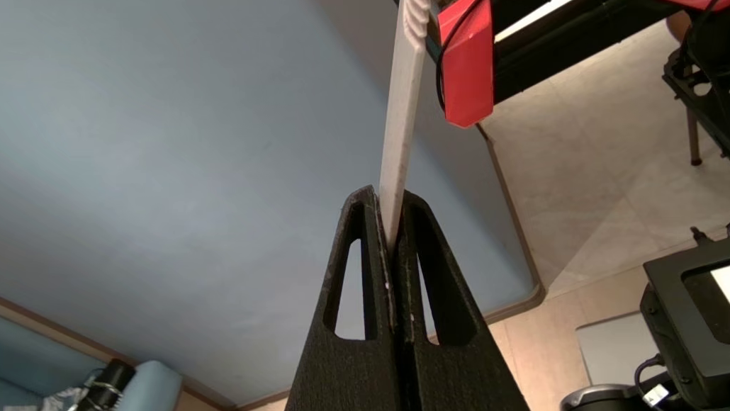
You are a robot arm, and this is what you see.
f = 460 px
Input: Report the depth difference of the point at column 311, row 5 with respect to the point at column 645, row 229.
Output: -558 millimetres
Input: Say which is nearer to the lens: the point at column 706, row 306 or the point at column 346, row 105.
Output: the point at column 706, row 306
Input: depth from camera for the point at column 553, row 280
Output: 1391 millimetres
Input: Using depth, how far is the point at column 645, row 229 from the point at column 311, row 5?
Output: 1114 millimetres
